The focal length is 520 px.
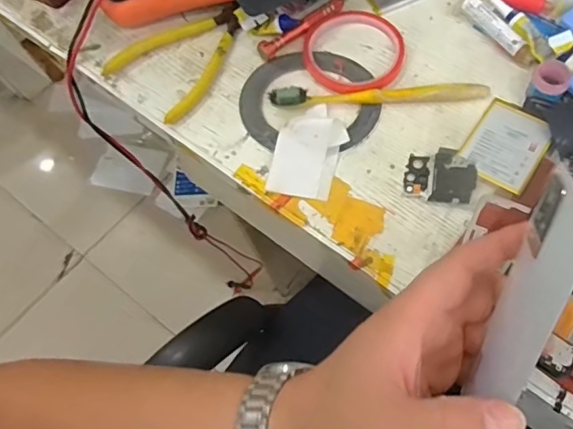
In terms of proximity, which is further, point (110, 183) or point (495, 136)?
point (110, 183)

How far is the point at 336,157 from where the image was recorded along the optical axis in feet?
1.42

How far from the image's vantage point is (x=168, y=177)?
136.6cm

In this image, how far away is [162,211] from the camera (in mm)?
1374

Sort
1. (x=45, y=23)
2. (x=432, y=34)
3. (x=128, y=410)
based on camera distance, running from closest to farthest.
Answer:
(x=128, y=410), (x=432, y=34), (x=45, y=23)

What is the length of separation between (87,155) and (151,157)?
16.2 centimetres

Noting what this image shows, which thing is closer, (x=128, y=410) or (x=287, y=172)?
(x=128, y=410)

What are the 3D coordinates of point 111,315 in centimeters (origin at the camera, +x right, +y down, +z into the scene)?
(-40.1, 23.7, 133.3)

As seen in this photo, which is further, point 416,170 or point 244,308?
point 244,308

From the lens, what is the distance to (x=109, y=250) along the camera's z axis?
1.34 metres

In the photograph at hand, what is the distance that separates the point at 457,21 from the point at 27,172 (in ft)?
4.15

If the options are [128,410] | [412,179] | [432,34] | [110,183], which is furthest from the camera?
[110,183]

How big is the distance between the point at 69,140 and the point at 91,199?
7.92 inches

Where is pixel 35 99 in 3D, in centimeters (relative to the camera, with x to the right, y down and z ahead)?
(-65.1, -31.0, 151.3)

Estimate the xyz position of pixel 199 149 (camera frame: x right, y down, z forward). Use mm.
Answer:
(-70, -55, 456)

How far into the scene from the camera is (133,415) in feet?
1.06

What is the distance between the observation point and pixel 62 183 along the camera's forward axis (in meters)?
1.42

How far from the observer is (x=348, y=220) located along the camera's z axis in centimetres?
41.1

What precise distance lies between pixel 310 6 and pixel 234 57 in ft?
0.29

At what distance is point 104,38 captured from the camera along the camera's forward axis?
525mm

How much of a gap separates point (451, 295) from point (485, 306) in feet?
0.12

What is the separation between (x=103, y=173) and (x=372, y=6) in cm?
104.9

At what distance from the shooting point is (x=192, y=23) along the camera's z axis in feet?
1.68
